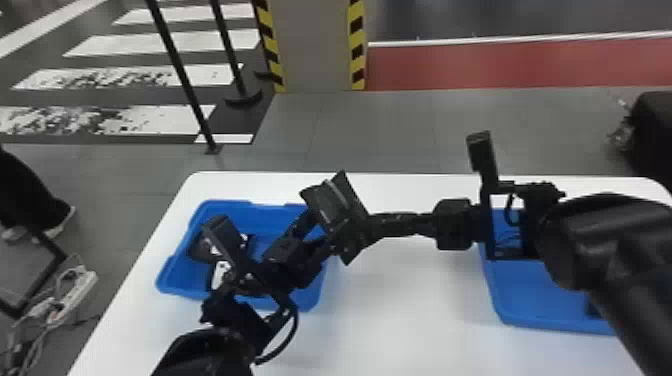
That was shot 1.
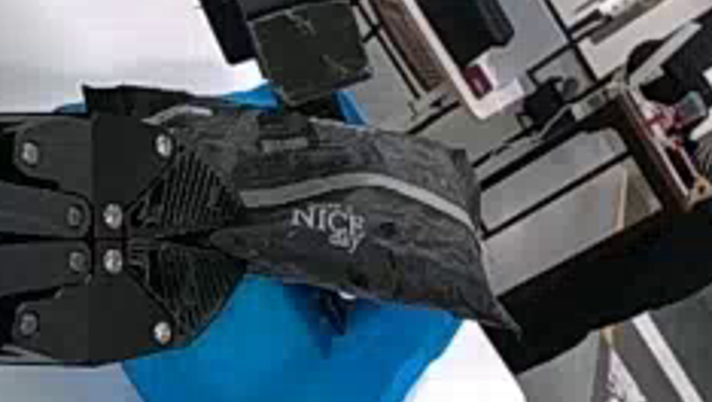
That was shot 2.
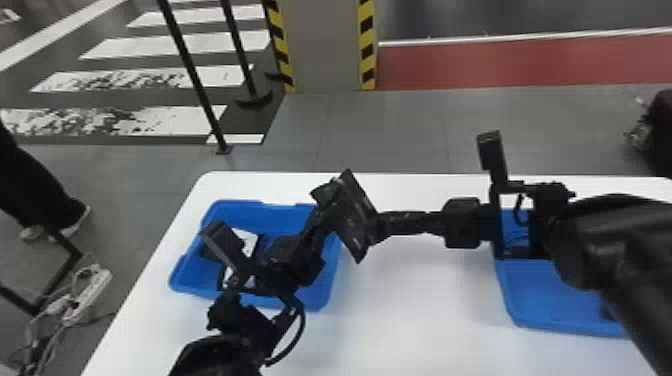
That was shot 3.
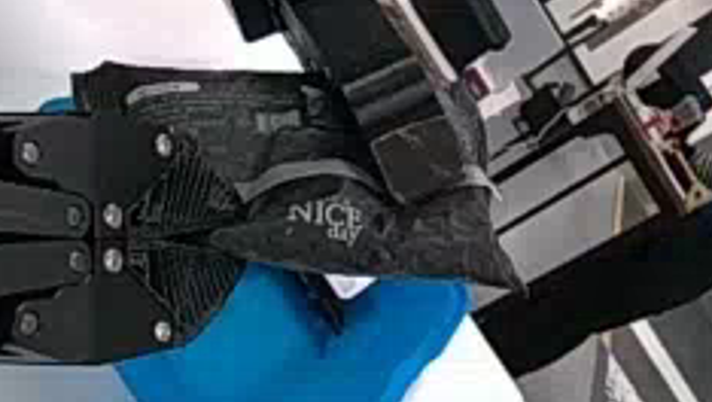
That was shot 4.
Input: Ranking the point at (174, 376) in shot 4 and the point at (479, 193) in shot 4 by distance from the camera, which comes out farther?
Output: point at (174, 376) in shot 4
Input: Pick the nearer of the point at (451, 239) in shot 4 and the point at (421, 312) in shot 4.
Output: point at (451, 239) in shot 4
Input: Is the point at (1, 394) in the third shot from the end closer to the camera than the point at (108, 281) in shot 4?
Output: no
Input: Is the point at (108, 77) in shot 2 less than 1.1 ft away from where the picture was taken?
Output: no
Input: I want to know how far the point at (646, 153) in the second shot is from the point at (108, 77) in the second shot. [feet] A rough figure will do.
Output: 4
